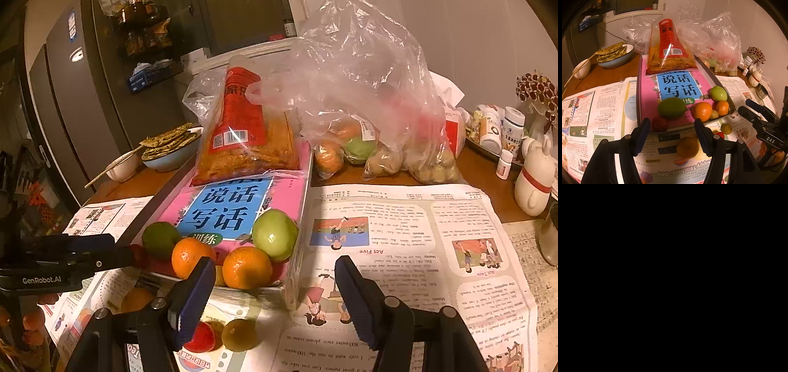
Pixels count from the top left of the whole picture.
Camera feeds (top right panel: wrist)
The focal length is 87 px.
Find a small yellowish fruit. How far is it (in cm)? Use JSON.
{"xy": [714, 114], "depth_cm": 17.2}
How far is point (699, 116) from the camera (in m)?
0.160
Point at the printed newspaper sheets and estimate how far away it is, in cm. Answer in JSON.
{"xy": [604, 107], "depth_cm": 17.7}
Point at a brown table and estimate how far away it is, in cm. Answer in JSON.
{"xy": [604, 72], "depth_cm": 26.4}
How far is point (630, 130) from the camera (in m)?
0.157
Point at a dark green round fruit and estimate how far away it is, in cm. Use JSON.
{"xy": [671, 107], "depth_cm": 15.4}
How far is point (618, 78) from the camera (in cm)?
24.9
